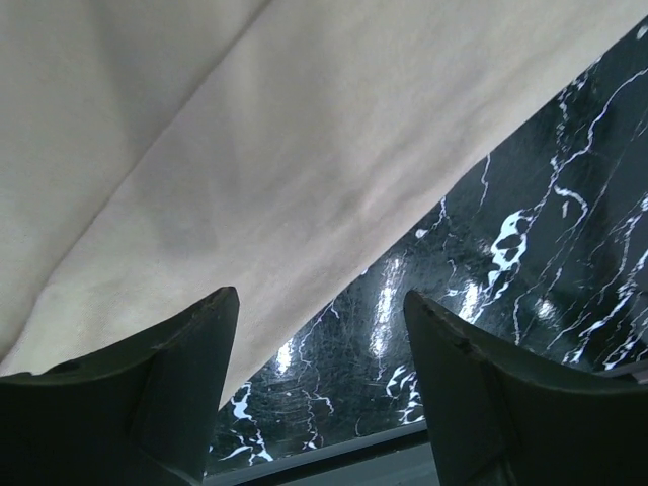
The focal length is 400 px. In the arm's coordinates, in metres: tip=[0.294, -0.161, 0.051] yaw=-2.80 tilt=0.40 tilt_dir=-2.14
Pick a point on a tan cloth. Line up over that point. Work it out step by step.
Tan cloth: pixel (342, 115)
Going straight down, the gripper lands at: (294, 241)
Error right in the picture ≈ 0.021 m
Error up in the picture ≈ 0.055 m
Picture right, in the arm's axes = (cos(yaw), sin(yaw)) = (cos(-2.80), sin(-2.80)) = (-0.942, -0.335)
Picture up, in the arm's axes = (-sin(yaw), cos(yaw)) = (0.335, -0.942)
Move = error right * picture right + error up * picture up = 0.021 * (-0.942, -0.335) + 0.055 * (0.335, -0.942) = (-0.001, -0.059) m
New position = tip + move = (0.294, -0.161) + (-0.001, -0.059) = (0.293, -0.220) m
Distance to move = sqrt((-0.001)^2 + (-0.059)^2) = 0.059 m
Lined up before moving (within 0.02 m)? 0.059 >= 0.02, so no
